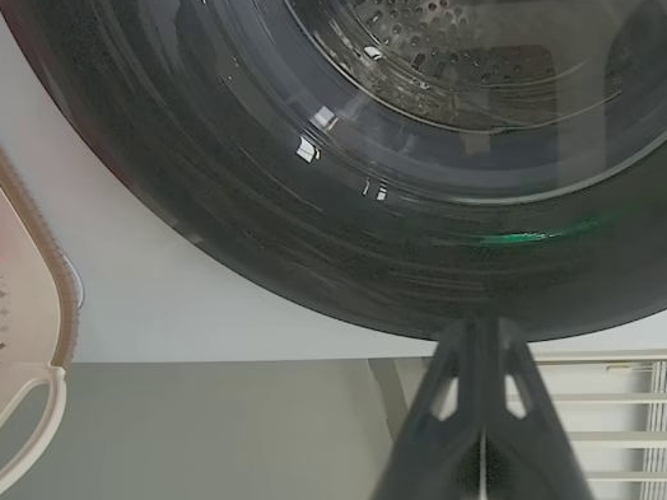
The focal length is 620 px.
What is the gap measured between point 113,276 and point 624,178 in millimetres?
391

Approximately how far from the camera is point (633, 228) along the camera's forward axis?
384mm

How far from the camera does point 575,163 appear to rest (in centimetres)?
40.2

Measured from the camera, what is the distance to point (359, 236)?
0.449m

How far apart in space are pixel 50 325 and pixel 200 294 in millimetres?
120

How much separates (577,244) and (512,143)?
0.085 metres

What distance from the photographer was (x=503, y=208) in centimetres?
42.7

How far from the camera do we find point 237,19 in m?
0.407

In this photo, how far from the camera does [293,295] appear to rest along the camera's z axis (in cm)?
45.6

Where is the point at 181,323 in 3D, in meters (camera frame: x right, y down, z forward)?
(-0.117, 0.060, 0.528)

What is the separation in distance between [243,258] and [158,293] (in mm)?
105

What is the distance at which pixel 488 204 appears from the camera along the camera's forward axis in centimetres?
43.0

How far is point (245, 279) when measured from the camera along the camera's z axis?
0.484m

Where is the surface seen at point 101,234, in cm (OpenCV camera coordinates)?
(-16.6, -1.0, 50.4)

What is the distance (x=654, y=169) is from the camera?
374mm

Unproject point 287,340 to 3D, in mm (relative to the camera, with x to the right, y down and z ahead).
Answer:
(-34, 72, 504)
